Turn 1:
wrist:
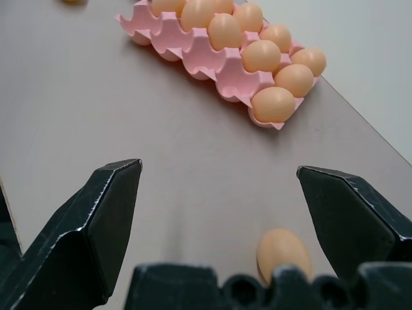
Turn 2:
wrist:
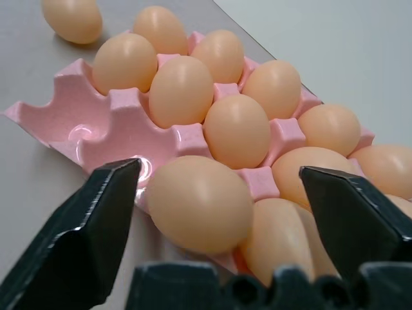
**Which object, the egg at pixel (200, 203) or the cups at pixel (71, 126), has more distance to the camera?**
The cups.

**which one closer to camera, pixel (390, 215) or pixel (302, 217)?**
Pixel (390, 215).

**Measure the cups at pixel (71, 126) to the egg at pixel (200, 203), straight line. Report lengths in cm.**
10.5 cm.

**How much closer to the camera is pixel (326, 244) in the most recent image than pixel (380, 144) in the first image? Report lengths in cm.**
21.8 cm.

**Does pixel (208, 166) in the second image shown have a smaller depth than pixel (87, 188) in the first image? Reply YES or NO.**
NO.

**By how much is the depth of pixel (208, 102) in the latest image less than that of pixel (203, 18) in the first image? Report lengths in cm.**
13.9 cm.

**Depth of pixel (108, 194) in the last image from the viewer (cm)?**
6.6 cm.

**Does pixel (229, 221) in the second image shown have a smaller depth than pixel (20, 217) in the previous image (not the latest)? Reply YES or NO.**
YES.

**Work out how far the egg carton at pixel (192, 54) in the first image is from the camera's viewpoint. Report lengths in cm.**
28.1 cm.

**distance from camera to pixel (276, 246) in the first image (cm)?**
18.9 cm.

